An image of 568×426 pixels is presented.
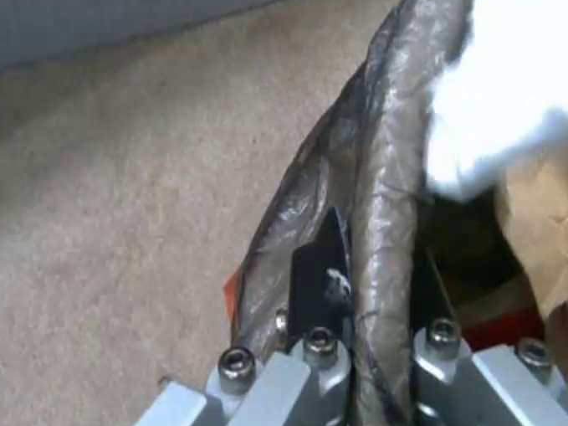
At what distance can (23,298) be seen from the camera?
41.0 cm

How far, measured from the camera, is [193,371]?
1.291 feet

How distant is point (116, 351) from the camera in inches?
15.67

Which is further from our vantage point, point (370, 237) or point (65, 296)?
point (65, 296)

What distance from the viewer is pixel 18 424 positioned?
14.96 inches

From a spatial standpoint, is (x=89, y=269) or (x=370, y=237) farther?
(x=89, y=269)

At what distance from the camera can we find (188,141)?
451mm

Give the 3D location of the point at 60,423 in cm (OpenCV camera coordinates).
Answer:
(-21.0, 14.8, 38.0)

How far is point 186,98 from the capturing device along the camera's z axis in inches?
18.17

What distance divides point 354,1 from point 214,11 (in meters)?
0.168

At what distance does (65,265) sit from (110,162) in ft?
0.302

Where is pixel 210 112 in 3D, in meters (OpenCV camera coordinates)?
(-0.081, -0.082, 0.458)

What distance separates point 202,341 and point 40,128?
252 mm

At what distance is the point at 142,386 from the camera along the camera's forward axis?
39.0cm

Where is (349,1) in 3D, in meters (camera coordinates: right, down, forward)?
(0.079, -0.190, 0.498)

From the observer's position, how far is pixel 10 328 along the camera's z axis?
403 mm

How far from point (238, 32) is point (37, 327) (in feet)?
1.041

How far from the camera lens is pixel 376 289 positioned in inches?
3.81

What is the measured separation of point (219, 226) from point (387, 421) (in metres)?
0.352

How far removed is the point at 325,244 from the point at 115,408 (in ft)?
1.112
